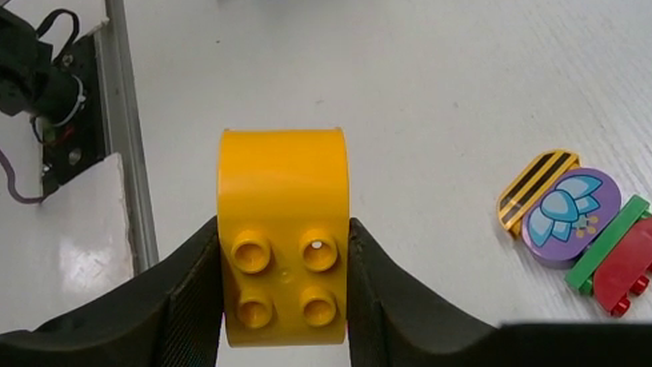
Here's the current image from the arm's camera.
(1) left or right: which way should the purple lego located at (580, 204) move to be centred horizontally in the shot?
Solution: Left.
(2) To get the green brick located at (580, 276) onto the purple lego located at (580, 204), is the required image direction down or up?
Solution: Up.
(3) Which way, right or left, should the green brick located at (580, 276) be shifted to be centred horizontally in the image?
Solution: Left.
